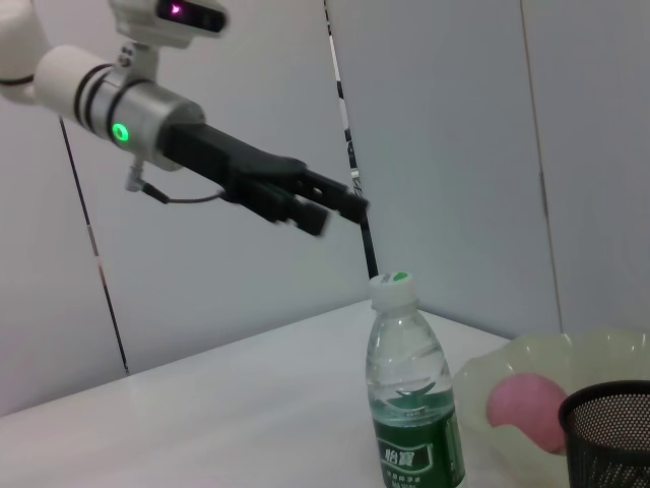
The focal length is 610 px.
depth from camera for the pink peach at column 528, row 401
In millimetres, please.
478

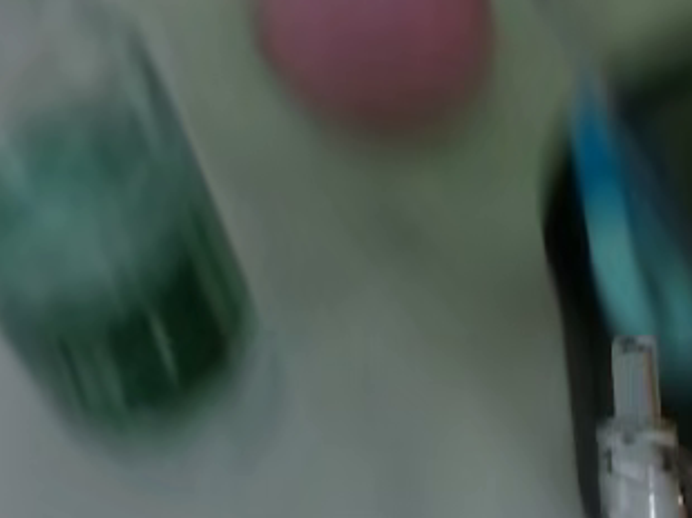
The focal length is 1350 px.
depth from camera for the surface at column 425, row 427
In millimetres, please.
371

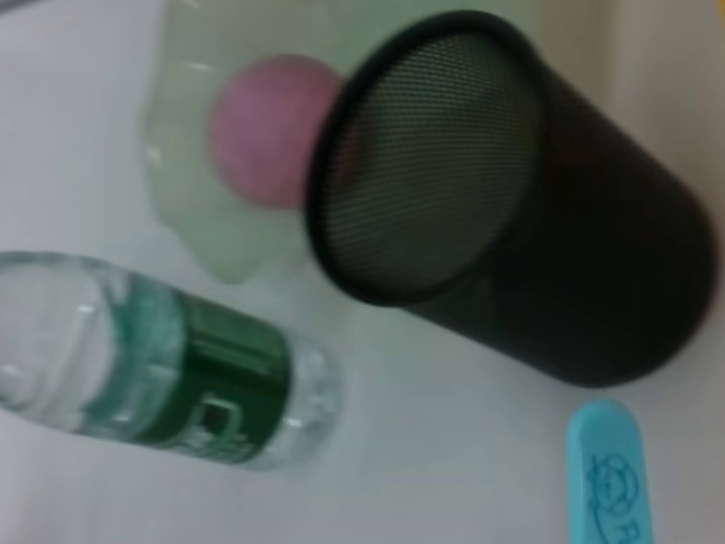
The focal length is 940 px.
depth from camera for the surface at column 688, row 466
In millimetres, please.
279

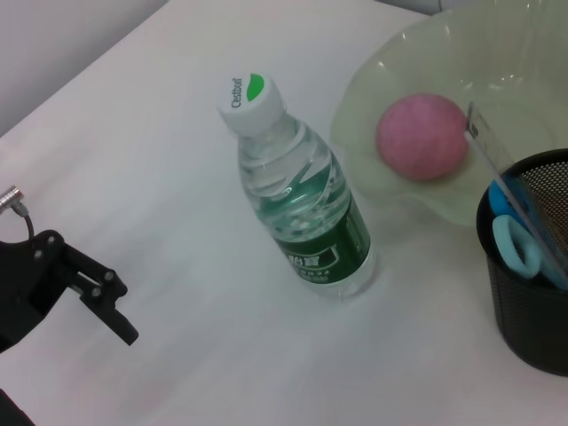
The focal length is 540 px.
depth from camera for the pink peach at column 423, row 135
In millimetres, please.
378

